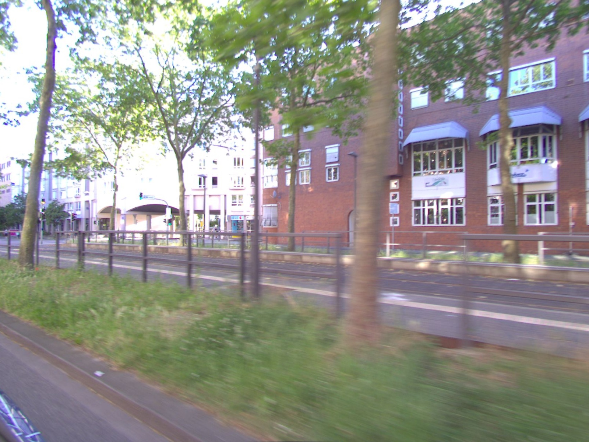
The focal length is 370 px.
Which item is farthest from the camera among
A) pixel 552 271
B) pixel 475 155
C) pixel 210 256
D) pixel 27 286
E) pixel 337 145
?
pixel 337 145

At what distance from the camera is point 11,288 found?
22.3 ft

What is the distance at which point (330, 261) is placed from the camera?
14409mm

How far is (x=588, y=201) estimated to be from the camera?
22.5 metres

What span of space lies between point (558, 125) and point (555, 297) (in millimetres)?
21262

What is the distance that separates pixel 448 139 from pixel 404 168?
3942mm

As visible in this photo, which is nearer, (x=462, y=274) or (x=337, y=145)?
(x=462, y=274)

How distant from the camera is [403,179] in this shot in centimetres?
2987

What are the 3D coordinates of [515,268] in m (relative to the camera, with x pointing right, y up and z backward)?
(6.30, -1.32, -10.47)

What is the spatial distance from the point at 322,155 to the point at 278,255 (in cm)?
2060

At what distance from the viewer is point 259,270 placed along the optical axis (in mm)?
12462

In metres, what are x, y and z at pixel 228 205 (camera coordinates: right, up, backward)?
(-9.78, 2.19, -54.72)

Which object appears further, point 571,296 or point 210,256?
point 210,256

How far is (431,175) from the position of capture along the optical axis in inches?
1123

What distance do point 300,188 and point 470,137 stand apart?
52.1 feet

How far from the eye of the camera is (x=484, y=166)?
26151 millimetres

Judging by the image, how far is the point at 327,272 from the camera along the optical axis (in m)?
12.2

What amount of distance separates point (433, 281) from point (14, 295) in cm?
935

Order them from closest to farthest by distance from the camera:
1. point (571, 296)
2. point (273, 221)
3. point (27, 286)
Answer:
point (27, 286) < point (571, 296) < point (273, 221)

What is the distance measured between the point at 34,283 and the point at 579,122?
28.6 meters

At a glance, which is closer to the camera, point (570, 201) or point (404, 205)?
point (570, 201)

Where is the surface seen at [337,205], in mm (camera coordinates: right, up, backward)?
(4003, 1387, -33861)

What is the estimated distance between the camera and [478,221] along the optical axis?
2634cm
